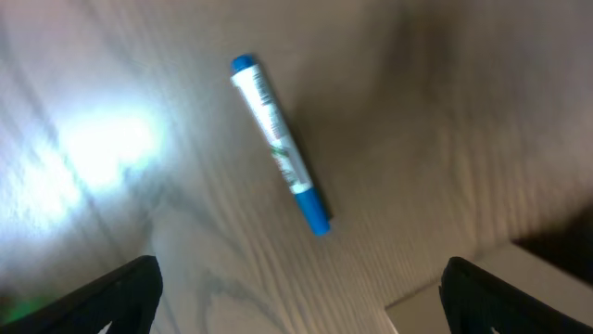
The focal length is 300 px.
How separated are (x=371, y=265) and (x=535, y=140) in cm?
17.8

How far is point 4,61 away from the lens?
184mm

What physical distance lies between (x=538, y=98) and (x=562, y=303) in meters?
0.158

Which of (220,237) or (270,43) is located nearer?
(270,43)

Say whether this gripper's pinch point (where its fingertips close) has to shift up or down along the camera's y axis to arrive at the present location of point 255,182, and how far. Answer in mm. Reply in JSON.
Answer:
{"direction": "up", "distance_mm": 23}

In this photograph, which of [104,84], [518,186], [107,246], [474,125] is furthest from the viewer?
[518,186]

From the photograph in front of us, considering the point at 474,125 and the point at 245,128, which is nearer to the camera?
the point at 245,128

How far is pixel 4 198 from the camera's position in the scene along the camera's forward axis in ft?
0.662

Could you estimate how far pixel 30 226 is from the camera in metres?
0.209

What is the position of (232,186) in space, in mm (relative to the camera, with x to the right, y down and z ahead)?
(-50, 14, 224)

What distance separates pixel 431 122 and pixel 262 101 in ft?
0.441

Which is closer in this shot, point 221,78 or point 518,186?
point 221,78

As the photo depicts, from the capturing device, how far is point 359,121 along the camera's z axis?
0.227 m

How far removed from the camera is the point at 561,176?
26.9 cm

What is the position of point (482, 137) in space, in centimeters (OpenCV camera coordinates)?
(15.2, -2.5, 24.8)

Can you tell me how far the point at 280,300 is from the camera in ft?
0.834

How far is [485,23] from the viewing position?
225 millimetres

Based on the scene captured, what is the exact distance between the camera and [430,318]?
244 millimetres

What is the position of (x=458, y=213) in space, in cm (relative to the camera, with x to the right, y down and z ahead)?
(13.9, 4.0, 26.2)

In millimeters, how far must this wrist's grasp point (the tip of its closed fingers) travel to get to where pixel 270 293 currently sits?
173

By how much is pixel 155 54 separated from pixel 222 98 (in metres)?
0.051

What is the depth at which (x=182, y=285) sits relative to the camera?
0.779 ft

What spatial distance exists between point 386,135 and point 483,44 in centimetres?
10.1

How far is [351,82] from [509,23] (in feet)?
0.432

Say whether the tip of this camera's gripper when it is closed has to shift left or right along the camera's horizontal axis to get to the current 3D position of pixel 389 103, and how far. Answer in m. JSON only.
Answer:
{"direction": "right", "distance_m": 0.070}

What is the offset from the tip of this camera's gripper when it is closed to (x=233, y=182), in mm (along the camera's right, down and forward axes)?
(-47, -23, 129)

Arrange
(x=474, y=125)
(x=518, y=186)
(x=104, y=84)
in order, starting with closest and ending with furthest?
(x=104, y=84), (x=474, y=125), (x=518, y=186)
